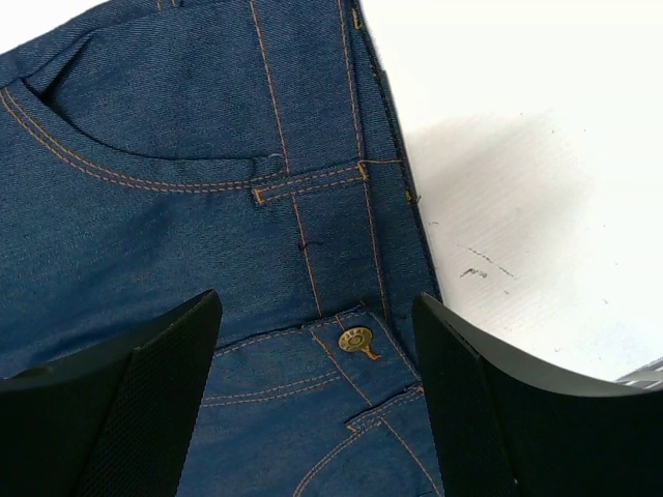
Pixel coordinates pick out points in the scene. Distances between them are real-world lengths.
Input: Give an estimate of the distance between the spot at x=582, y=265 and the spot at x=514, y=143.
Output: 3.4 in.
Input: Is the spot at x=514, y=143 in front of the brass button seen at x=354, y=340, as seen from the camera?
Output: Yes.
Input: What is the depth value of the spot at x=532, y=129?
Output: 7.9 in.
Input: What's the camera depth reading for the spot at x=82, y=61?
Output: 7.5 in.
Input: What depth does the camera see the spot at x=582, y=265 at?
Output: 9.0 in.
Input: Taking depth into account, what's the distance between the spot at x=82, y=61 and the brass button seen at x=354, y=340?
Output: 7.9 in.
